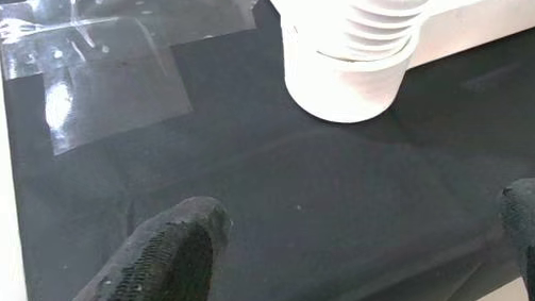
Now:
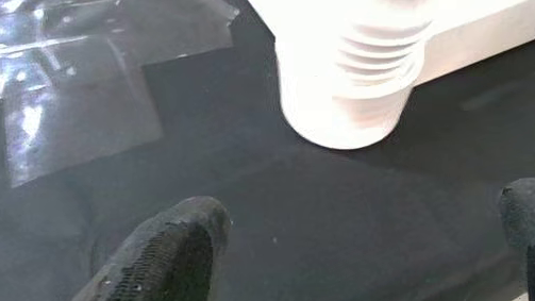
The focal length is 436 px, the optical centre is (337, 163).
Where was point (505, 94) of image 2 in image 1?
[512, 76]
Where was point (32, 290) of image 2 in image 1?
[77, 246]
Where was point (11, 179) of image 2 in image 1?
[54, 147]
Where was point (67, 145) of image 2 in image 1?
[103, 117]
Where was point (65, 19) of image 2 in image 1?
[97, 1]
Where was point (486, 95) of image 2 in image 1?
[494, 77]
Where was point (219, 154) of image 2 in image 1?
[244, 128]
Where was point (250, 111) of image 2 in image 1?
[272, 88]
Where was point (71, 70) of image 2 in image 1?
[105, 49]
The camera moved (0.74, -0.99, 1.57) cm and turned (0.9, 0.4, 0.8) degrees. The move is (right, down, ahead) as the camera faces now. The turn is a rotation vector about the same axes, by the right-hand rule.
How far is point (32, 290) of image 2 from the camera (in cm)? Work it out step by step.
Same point in image 1: (77, 246)
Lens distortion: small
With the camera's turn undone = (77, 246) rotated by (-0.9, -0.4, -0.8) degrees = (73, 257)
Disparity in x = 73 - 32 = 41 px
Pixels from centre = 73 - 337 = -264 px
Depth = (focal length × move right - pixels from centre × move ahead) / disparity = (436 × 0.74 - (-264) × 1.57) / 41 = (322.64 - (-414.48)) / 41 = 737.12 / 41 = 18.0 cm
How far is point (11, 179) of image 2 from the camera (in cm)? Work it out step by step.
Same point in image 1: (54, 147)
Lens distortion: small
With the camera's turn undone = (54, 147) rotated by (-0.9, -0.4, -0.8) degrees = (50, 158)
Disparity in x = 50 - 11 = 39 px
Pixels from centre = 50 - 337 = -287 px
Depth = (focal length × move right - pixels from centre × move ahead) / disparity = (436 × 0.74 - (-287) × 1.57) / 39 = (322.64 - (-450.59)) / 39 = 773.23 / 39 = 19.8 cm
